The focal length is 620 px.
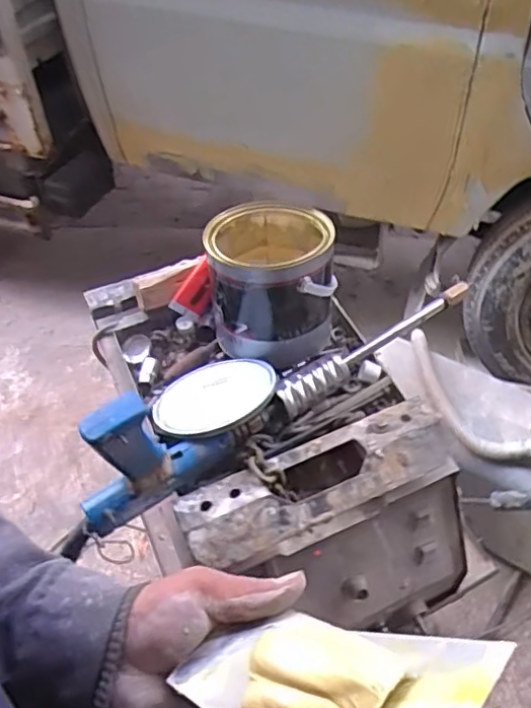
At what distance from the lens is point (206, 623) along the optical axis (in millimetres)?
384

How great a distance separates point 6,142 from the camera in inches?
76.09

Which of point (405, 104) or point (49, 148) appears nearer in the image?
point (405, 104)

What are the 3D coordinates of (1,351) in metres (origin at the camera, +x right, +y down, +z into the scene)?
(-0.905, -0.010, 2.175)

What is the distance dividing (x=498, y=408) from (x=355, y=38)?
90.6 centimetres

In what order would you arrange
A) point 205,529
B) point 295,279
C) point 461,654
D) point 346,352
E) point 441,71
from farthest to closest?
point 441,71, point 346,352, point 295,279, point 205,529, point 461,654

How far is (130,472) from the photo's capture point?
2.062 ft

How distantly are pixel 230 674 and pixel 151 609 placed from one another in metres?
0.065

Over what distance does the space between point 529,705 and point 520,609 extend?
20.3 centimetres

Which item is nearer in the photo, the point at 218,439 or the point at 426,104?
the point at 218,439

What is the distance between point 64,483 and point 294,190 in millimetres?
1011

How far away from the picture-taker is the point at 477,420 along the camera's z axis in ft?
4.457

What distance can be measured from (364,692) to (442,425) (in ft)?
1.500

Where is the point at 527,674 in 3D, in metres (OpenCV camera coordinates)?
(0.574, 0.699, 1.333)

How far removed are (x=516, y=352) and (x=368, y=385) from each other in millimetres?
1044

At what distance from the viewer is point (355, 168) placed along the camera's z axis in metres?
1.507

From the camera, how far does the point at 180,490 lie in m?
0.695

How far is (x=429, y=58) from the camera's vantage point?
4.057 ft

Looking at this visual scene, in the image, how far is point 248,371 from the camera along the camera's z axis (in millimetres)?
776

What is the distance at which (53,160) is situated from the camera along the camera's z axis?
200.1 centimetres

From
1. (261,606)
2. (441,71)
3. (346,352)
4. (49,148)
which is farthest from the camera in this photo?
(49,148)

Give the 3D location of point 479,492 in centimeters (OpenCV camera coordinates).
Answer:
(45.2, 29.1, 128.2)
